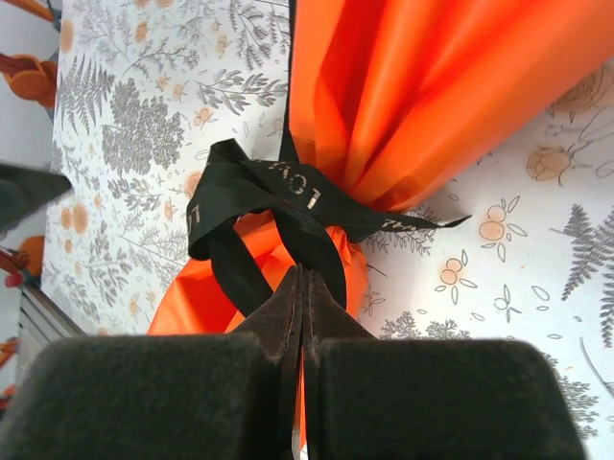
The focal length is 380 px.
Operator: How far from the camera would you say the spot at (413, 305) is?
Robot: 242 mm.
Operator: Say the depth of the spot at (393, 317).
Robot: 249 mm.
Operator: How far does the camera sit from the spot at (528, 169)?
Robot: 201 mm.
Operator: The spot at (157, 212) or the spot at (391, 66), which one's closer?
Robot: The spot at (391, 66).
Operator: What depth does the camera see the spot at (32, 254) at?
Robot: 621 mm.
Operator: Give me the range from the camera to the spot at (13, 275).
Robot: 613 mm.
